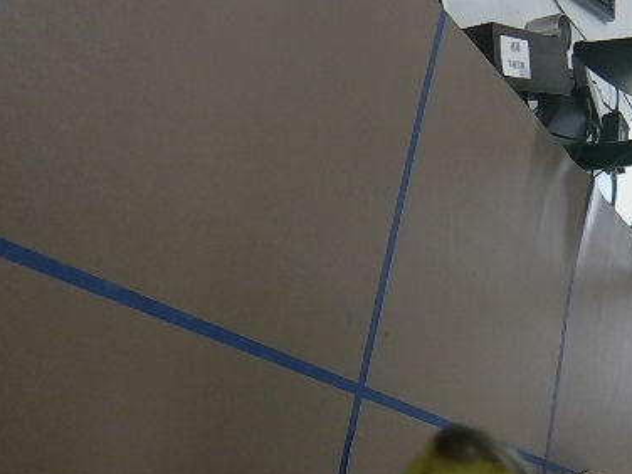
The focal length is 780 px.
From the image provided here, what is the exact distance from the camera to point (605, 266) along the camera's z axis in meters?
1.117

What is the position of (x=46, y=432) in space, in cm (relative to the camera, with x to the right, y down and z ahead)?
(-15.5, 11.3, 45.9)

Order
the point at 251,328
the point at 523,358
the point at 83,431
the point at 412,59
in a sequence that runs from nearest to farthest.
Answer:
1. the point at 83,431
2. the point at 251,328
3. the point at 412,59
4. the point at 523,358

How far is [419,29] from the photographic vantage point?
0.761 meters

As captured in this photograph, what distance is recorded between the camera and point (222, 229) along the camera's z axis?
1.849 ft

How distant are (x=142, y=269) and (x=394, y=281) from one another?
0.278 m

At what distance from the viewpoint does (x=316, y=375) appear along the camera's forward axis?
63.5 cm

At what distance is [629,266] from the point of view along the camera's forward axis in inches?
46.86

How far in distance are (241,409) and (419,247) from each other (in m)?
0.263

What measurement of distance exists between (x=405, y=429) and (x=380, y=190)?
0.740 ft

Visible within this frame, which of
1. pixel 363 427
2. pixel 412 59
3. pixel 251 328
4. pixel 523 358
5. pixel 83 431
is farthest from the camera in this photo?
pixel 523 358

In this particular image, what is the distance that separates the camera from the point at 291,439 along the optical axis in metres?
0.610

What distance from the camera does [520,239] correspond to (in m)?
0.915

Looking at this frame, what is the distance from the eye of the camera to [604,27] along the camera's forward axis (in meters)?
1.412

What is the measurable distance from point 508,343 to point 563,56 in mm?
467

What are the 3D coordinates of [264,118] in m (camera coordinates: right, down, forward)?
(-0.038, -0.090, 0.599)

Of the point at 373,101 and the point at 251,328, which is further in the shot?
the point at 373,101

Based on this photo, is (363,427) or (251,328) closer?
(251,328)

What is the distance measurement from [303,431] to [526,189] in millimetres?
459

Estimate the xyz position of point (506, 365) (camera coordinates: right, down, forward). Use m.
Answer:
(0.219, 0.148, 0.881)

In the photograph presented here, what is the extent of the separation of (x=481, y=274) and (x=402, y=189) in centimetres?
17.1

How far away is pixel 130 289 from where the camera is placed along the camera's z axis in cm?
50.4

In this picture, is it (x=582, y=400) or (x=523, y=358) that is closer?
(x=523, y=358)
